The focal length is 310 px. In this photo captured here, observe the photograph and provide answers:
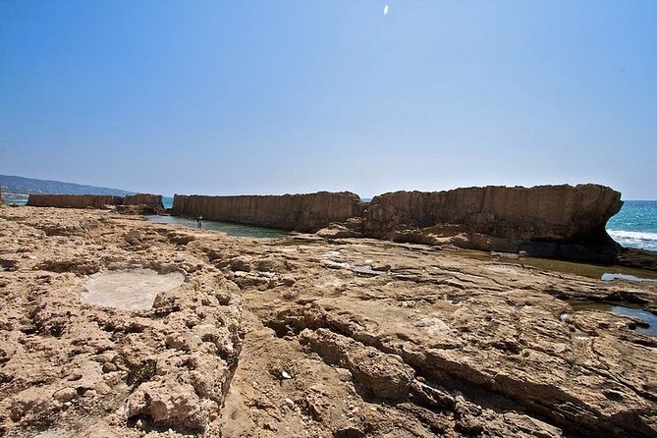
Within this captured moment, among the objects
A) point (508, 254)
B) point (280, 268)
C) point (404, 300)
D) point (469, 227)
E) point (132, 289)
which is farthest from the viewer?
point (469, 227)

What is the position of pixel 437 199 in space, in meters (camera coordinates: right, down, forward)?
(9.24, -1.62, 26.41)

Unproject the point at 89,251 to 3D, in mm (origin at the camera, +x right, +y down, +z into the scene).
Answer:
(-4330, 597, 5652)

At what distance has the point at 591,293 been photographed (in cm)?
948

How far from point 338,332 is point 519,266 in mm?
11297

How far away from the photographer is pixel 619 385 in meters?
4.06

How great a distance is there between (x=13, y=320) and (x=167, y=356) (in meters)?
1.68

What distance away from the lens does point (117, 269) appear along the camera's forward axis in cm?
529

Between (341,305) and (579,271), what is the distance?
14829 mm

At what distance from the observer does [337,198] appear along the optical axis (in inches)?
1203

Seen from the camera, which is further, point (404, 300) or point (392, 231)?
point (392, 231)

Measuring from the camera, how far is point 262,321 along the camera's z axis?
570 cm

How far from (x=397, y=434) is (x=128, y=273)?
4748 millimetres

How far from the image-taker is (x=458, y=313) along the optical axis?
19.2ft

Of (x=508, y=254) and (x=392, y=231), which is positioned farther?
(x=392, y=231)

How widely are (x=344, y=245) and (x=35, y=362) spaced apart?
47.0 ft

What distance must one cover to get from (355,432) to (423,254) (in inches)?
485

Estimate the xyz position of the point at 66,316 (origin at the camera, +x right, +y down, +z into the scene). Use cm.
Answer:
(-290, 108, 344)

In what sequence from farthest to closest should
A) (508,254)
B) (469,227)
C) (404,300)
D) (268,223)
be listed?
1. (268,223)
2. (469,227)
3. (508,254)
4. (404,300)

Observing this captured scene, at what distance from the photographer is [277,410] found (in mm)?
3605

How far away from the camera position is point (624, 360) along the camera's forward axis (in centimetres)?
465

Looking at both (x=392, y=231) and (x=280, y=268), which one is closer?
(x=280, y=268)

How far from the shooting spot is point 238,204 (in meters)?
41.5
